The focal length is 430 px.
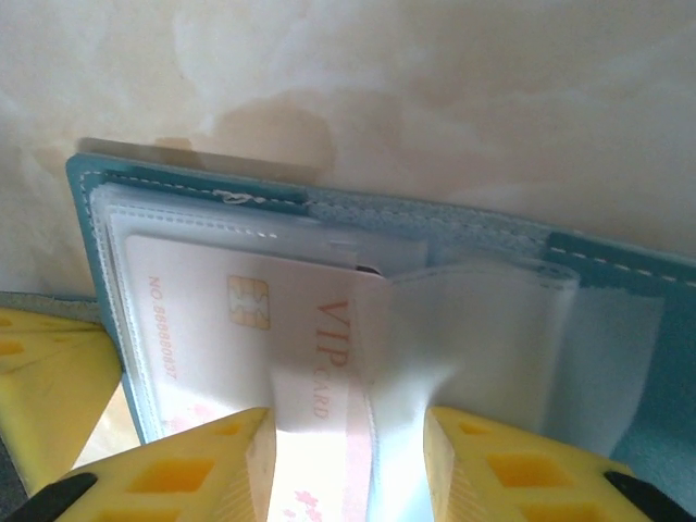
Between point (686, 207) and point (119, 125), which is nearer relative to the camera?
point (686, 207)

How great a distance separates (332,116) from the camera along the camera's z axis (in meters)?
0.075

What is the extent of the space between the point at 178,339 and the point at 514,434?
7.6 centimetres

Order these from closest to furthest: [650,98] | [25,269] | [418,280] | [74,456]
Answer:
[650,98] < [418,280] < [74,456] < [25,269]

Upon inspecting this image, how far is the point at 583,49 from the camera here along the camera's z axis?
6.0 centimetres

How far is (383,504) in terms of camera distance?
0.341ft

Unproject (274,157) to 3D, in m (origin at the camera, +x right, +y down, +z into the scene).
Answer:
(-0.014, -0.021, 0.082)

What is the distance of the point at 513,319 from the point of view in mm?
77

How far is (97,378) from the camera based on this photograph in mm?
109

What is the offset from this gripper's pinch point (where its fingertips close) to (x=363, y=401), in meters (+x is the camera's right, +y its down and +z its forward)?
(0.003, -0.006, 0.000)

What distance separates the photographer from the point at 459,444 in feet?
0.236

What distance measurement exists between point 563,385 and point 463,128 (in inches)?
1.98

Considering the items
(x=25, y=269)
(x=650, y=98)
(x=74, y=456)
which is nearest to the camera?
(x=650, y=98)

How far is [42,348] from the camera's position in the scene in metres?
0.097

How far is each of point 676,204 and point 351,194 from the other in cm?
5.2

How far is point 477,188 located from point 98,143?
3.20 inches

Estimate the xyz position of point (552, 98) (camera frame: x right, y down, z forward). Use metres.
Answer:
(0.031, -0.025, 0.064)

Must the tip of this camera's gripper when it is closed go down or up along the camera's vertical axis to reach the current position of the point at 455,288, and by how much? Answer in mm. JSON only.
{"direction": "up", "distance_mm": 31}

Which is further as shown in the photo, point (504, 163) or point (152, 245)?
point (152, 245)

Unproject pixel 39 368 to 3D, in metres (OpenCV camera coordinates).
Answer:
(-0.066, 0.022, 0.091)

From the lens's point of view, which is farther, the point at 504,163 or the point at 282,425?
the point at 282,425

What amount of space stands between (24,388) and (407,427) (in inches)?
3.17

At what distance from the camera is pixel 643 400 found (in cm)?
7.6

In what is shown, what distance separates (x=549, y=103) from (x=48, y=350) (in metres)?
0.113

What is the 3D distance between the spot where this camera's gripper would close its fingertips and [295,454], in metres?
0.020

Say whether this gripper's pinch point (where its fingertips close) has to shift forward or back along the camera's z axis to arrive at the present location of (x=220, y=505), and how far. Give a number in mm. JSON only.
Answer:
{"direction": "back", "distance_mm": 35}

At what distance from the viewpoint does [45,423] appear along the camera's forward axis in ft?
0.303
